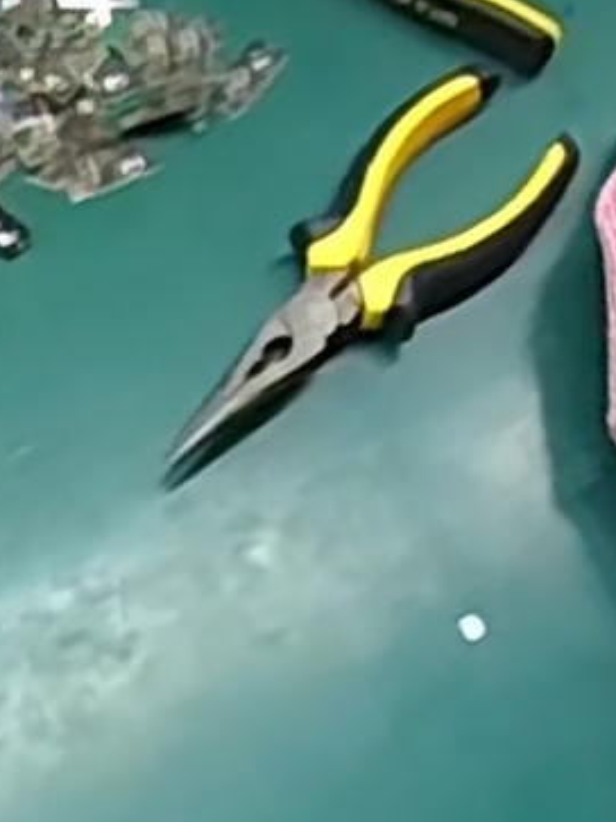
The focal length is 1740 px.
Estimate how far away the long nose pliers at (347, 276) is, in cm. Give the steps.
Edges: (496, 80), (163, 482)
True size across the line of sight: about 15.5 cm
Size in pixels = sqrt((496 - 163)^2 + (482 - 80)^2) = 522 px
Distance from the camera = focal length * true size / size in pixels = 1740 * 15.5 / 522 = 51.7 cm
